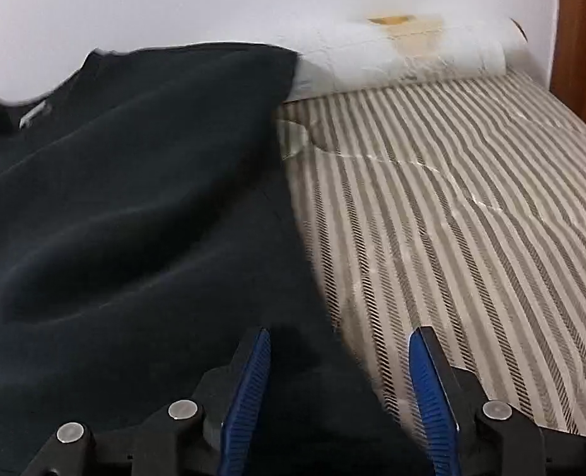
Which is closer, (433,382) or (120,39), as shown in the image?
(433,382)

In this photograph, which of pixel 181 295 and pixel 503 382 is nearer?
pixel 503 382

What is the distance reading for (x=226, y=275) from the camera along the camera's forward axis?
0.157 metres

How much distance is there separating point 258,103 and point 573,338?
21.8 centimetres

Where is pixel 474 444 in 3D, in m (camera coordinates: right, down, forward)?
(0.037, 0.044, 0.068)

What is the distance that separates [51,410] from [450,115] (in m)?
0.292

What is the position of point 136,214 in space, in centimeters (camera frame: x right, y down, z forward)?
(-7.6, -1.1, 18.0)

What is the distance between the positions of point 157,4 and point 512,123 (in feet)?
1.029

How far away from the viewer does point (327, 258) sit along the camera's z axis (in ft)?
0.603

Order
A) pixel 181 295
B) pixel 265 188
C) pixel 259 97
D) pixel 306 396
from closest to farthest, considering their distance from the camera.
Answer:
pixel 306 396, pixel 181 295, pixel 265 188, pixel 259 97

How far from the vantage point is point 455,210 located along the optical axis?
189mm

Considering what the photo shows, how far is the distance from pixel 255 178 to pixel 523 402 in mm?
164

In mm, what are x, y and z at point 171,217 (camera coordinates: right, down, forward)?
(-58, -9, 181)

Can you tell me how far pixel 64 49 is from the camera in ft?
1.009

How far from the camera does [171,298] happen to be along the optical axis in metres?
0.150

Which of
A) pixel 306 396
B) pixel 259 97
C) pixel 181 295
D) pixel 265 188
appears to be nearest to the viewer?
pixel 306 396

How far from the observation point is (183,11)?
0.301 m

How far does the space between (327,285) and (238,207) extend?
0.058 meters

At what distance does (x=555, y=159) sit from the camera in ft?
0.663

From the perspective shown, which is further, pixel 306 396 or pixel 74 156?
pixel 74 156

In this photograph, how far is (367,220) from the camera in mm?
195

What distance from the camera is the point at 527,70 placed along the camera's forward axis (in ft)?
1.127

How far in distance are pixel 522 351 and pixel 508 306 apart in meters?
0.022
